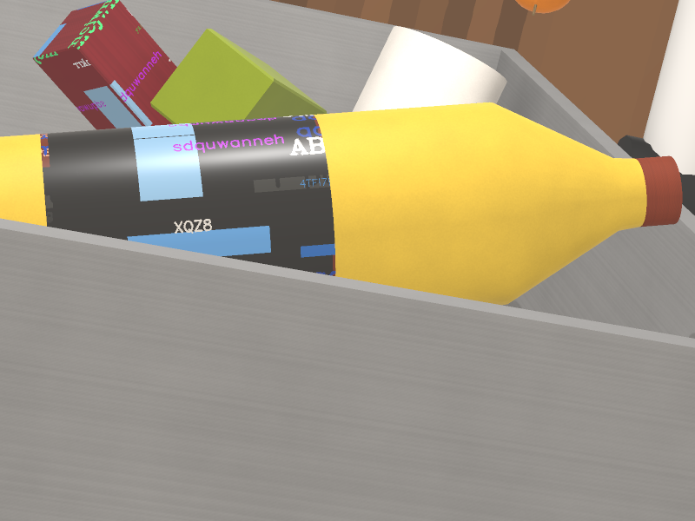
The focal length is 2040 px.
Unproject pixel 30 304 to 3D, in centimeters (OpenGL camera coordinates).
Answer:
(-11.1, -1.5, -71.6)

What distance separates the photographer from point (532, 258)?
0.851 metres

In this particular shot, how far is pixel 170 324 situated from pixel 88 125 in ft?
1.945

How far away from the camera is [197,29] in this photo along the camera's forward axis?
129.2cm

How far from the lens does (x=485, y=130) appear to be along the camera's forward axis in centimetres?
84.9

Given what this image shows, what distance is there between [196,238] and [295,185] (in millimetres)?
46

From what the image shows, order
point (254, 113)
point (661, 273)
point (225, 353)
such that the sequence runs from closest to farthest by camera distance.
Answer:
point (225, 353), point (661, 273), point (254, 113)

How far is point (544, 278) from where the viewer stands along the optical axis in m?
0.872

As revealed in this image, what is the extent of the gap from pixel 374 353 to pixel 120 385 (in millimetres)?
93

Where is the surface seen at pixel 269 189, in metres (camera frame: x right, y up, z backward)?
(-0.032, 0.029, -0.826)

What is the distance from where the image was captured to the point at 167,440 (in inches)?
29.13

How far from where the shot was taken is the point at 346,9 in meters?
4.101

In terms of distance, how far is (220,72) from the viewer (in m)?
1.051

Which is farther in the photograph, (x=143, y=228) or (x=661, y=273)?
(x=661, y=273)

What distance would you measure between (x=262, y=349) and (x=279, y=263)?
9.9cm

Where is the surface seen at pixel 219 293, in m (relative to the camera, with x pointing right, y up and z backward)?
(-0.046, -0.012, -0.726)

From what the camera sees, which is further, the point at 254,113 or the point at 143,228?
the point at 254,113

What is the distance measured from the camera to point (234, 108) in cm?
104.7

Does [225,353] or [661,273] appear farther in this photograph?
[661,273]

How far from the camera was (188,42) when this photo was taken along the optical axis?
1.293 meters

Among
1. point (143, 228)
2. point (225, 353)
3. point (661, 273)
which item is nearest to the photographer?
point (225, 353)

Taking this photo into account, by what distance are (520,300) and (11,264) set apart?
52.6 centimetres

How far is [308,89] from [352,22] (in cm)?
5.2
